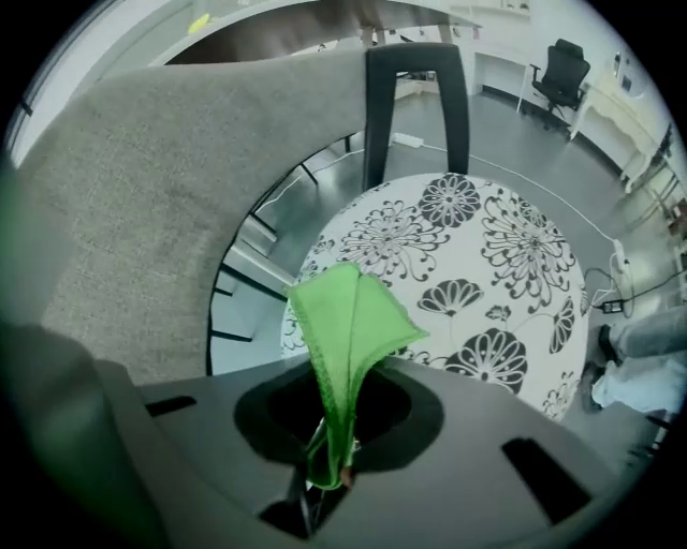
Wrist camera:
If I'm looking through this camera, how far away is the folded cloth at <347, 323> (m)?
0.101 m.

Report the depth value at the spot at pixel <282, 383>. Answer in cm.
9.6 cm.

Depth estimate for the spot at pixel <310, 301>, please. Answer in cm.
10.2 cm.

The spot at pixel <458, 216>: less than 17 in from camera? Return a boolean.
True

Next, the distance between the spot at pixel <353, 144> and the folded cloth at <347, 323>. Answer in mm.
1406 mm.

